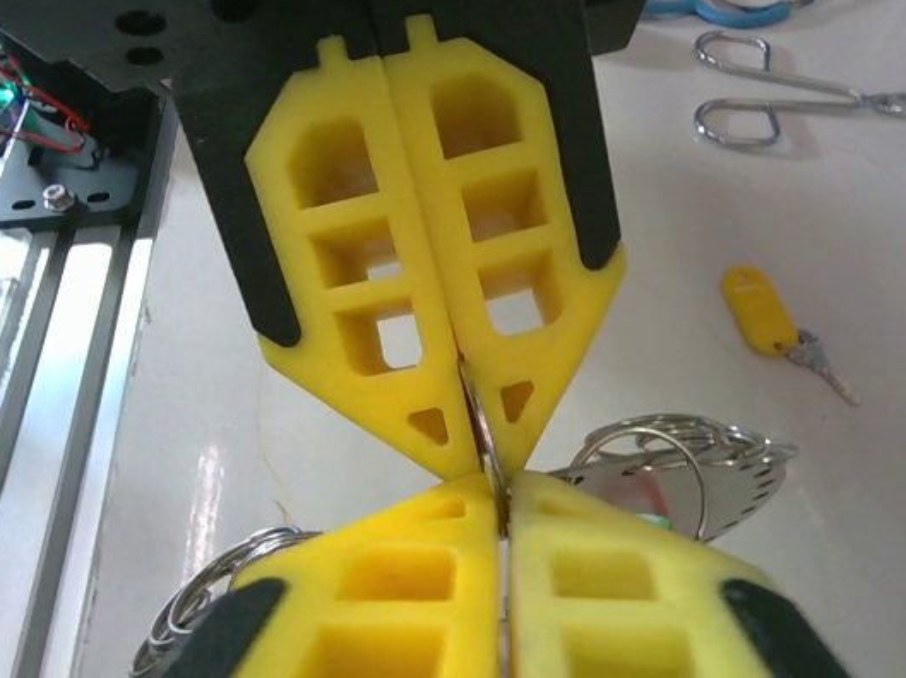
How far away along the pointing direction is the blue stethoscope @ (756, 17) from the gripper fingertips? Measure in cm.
roughly 38.4cm
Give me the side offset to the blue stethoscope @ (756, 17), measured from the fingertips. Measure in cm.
16.1cm to the right
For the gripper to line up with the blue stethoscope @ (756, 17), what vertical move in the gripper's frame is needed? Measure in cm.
2.2cm up
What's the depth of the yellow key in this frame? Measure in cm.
roughly 29.0cm
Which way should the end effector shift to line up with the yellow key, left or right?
right
